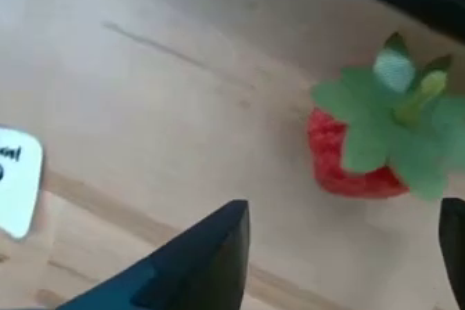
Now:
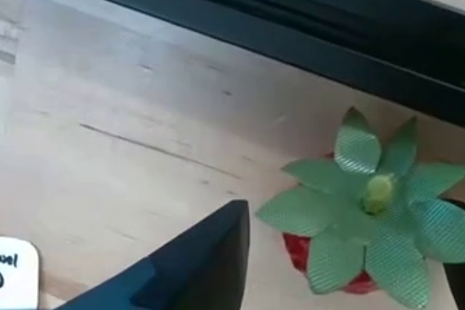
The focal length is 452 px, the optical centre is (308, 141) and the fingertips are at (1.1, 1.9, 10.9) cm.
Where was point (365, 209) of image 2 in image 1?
[395, 117]
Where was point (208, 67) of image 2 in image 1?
out of view
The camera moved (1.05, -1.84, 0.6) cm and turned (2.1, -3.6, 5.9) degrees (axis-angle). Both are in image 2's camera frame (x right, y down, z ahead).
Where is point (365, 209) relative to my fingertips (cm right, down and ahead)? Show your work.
Match in image 1: (395, 117)
Lens distortion: small
Corrected for the turn = (395, 117) rotated by (-2.1, 3.6, -5.9) degrees = (423, 123)
Shift in y = 123 - 209 = -86 px
Pixels from centre = 123 - 141 = -18 px
Depth = (focal length · move down - pixels from centre · move ahead) / shift = (452 · (-1.84) - (-18) · 0.6) / (-86) = (-831.68 - (-10.8)) / (-86) = -820.88 / (-86) = 9.5 cm
Right of the camera = (x - centre x) · depth / focal length = (365 - 308) · 9.5 / 452 = 1.2 cm
Down from the camera = (y - centre y) · depth / focal length = (209 - 141) · 9.5 / 452 = 1.4 cm
Offset = (right, down, depth) - fingertips = (1.2, 1.4, 9.5) - (1.1, 1.9, 10.9) = (0.1, -0.5, -1.4) cm
Would closing now pinch that exact spot? yes
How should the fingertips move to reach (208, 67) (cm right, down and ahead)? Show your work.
Match in image 1: out of view, so can't triangulate
Estimated depth ≈ 11.4 cm
Right of the camera = (x - centre x) · depth / focal length = (208 - 308) · 11.4 / 452 = -2.5 cm
Down from the camera = (y - centre y) · depth / focal length = (67 - 141) · 11.4 / 452 = -1.9 cm
Offset = (right, down, depth) - fingertips = (-2.5, -1.9, 11.4) - (1.1, 1.9, 10.9) = (-3.6, -3.8, 0.5) cm
Would closing now pinch that exact spot? no
